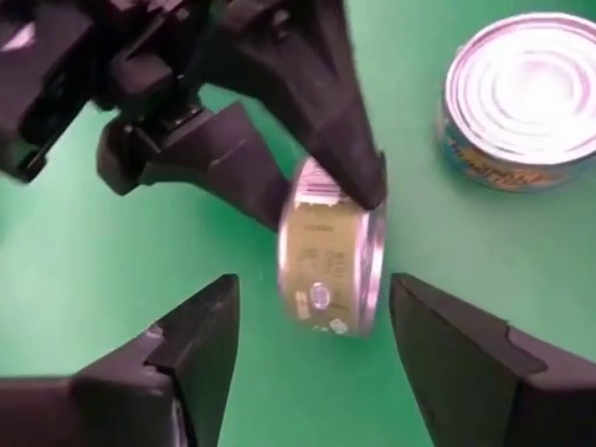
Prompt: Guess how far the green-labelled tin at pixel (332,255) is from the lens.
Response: 5.9 inches

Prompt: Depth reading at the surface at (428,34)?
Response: 10.1 inches

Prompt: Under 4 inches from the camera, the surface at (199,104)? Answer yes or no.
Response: no

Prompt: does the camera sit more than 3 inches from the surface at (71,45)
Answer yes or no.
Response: yes

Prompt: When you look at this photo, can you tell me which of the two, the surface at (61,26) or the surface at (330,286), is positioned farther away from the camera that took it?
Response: the surface at (330,286)

